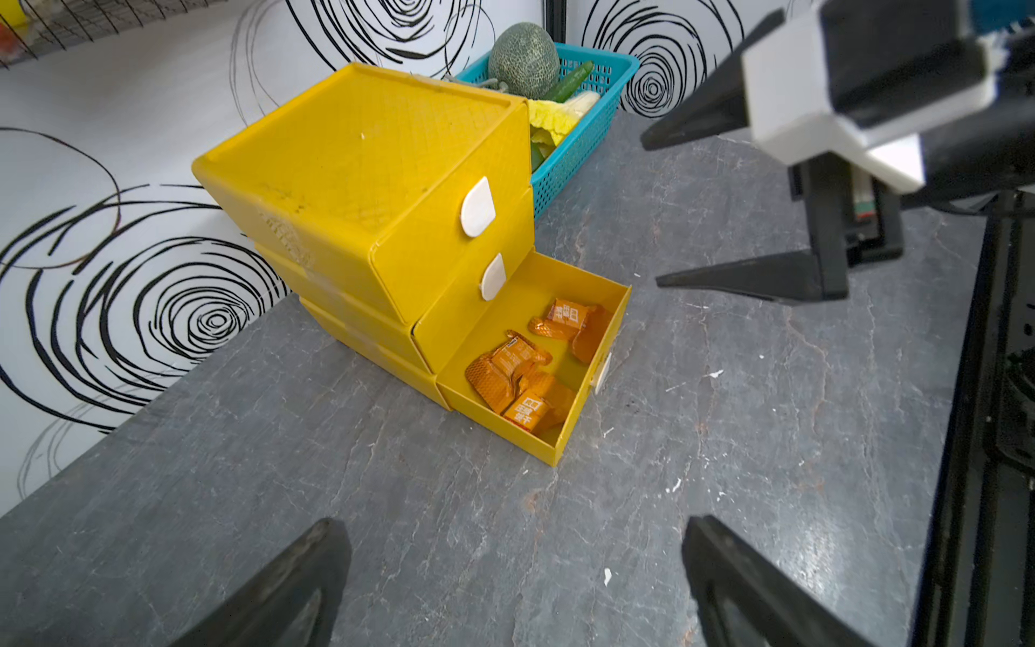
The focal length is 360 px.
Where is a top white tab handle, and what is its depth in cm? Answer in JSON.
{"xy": [480, 210], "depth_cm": 27.9}
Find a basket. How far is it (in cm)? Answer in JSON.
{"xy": [616, 68], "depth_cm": 59.1}
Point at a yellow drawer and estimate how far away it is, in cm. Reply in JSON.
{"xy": [343, 183], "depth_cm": 25.8}
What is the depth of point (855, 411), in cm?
35.5
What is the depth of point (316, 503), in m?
0.357
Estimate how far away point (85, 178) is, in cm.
34.8
